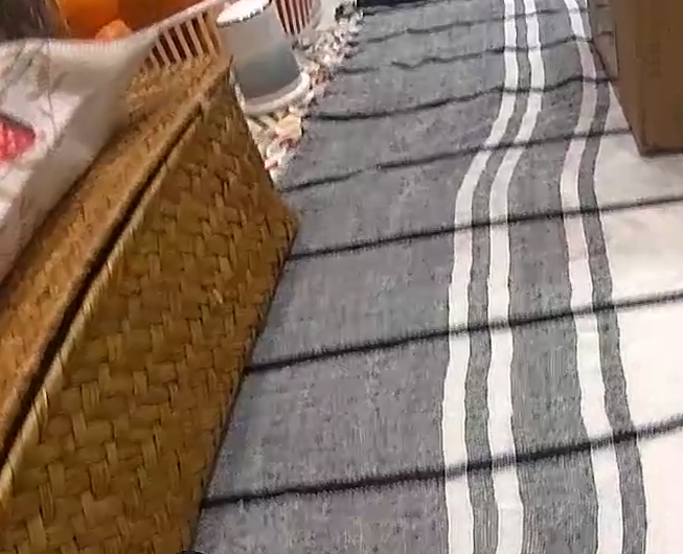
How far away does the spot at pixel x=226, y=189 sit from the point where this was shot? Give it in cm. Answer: 25.3
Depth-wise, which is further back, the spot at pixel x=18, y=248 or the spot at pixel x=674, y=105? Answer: spot at pixel x=674, y=105
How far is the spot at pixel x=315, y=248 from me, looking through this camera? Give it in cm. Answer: 30.0
